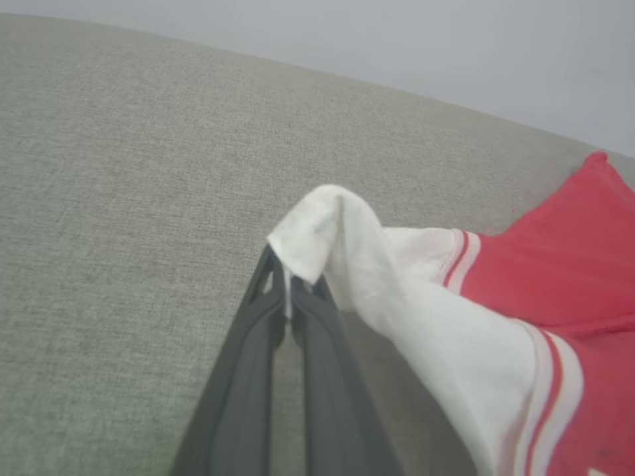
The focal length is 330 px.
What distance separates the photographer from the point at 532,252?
221 millimetres

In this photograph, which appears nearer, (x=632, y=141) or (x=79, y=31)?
(x=79, y=31)

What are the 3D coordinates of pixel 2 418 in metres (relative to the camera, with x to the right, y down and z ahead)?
(-0.108, 0.062, 0.102)

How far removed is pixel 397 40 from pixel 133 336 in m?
0.562

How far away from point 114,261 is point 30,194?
61 millimetres

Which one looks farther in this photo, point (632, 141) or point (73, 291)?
point (632, 141)

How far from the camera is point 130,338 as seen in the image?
0.127m

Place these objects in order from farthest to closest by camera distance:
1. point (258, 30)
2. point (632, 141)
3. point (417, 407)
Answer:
point (632, 141), point (258, 30), point (417, 407)

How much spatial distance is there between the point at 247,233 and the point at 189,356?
67 mm

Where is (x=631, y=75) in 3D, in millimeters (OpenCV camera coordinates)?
(573, -296, 579)

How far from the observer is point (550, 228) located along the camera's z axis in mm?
252

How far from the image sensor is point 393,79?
1.829ft

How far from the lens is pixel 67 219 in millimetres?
149

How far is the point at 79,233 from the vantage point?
0.146 metres

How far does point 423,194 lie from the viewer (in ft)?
0.769

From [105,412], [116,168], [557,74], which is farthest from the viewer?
[557,74]

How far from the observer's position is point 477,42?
1.717 ft

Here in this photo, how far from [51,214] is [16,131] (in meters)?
0.077

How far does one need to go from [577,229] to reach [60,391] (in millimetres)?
335

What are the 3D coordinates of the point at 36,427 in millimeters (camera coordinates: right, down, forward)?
(-96, 65, 104)

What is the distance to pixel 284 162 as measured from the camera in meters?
0.217

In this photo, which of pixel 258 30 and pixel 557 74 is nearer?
pixel 258 30

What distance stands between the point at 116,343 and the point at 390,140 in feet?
0.798
